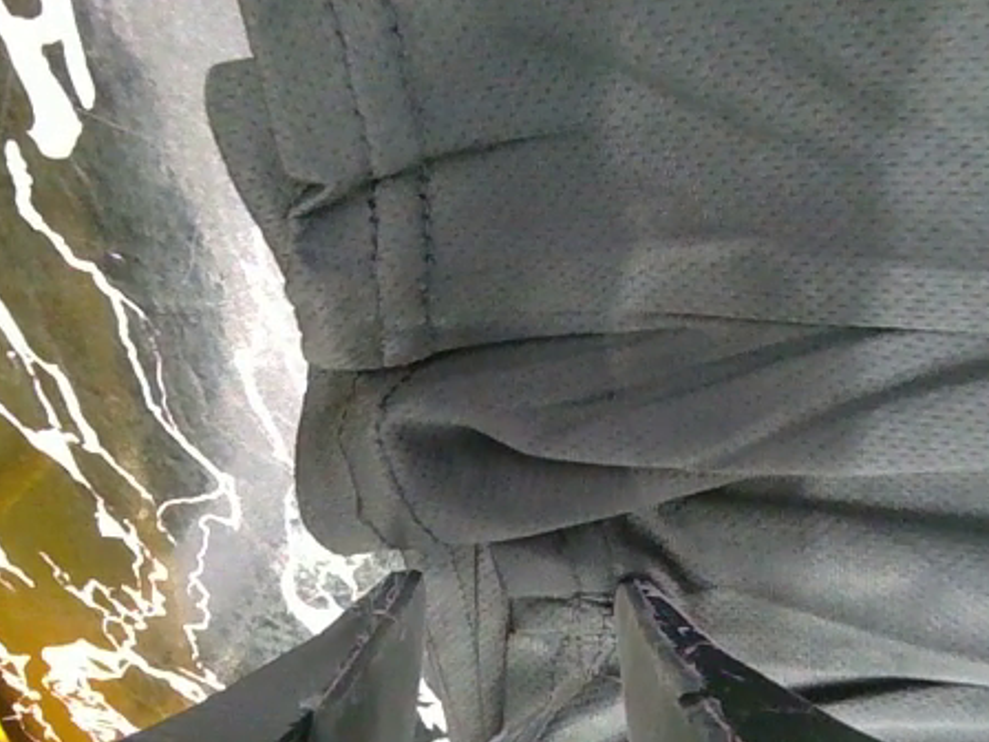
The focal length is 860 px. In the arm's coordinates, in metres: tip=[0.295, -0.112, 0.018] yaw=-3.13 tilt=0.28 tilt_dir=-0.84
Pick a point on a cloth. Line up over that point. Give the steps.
Cloth: at (784, 285)
Going straight down, the gripper lands at: (527, 575)
Error right in the picture: about 0.034 m
Error up in the picture: about 0.060 m
Picture right, in the arm's axes = (cos(yaw), sin(yaw)) = (cos(-3.13), sin(-3.13)) = (-1.000, -0.012)
Picture up, in the arm's axes = (-sin(yaw), cos(yaw)) = (0.012, -1.000)
Move = error right * picture right + error up * picture up = 0.034 * (-1.000, -0.012) + 0.060 * (0.012, -1.000) = (-0.033, -0.060) m
Goal = tip + move = (0.295, -0.112) + (-0.033, -0.060) = (0.262, -0.172) m
Length of the move = sqrt((-0.033)^2 + (-0.060)^2) = 0.068 m
Lined up already (within 0.02 m)? 0.068 >= 0.02, so no
